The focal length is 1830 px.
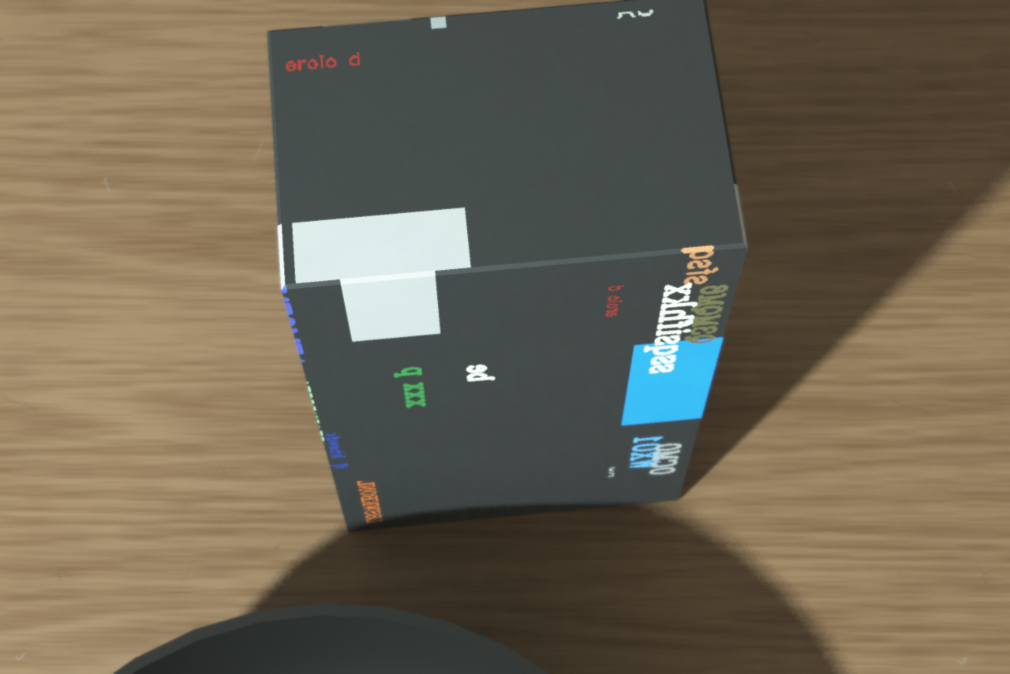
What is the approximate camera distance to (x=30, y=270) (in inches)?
21.74

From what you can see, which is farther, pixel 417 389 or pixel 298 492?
pixel 298 492

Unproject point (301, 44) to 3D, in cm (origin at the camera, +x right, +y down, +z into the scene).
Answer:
(-4.3, -6.2, 38.9)

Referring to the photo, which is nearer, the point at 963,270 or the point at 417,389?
the point at 417,389

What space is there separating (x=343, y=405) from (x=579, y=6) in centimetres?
10.8

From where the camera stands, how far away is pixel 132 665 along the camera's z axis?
1.489 feet

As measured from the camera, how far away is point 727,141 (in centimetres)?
38.0

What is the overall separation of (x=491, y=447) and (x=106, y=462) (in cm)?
12.8

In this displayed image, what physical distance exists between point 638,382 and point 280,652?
0.118 m

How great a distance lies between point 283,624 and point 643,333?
0.409 ft

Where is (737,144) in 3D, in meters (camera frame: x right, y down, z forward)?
(0.072, -0.060, 0.569)

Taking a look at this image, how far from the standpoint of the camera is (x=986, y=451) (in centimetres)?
52.9

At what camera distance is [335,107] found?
383 mm

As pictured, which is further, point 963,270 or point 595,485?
point 963,270

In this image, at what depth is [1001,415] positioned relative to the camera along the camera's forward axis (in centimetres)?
53.3

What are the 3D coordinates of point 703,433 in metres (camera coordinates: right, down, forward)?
(0.058, 0.028, 0.531)

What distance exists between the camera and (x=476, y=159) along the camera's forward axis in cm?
37.8

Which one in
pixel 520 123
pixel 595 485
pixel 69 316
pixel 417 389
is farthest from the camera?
pixel 69 316

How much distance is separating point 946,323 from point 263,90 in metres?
0.222

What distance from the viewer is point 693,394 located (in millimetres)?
445

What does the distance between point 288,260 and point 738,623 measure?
20.1 centimetres

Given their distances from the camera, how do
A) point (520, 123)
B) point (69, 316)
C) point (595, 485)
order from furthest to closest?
1. point (69, 316)
2. point (595, 485)
3. point (520, 123)

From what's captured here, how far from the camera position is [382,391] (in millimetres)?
423
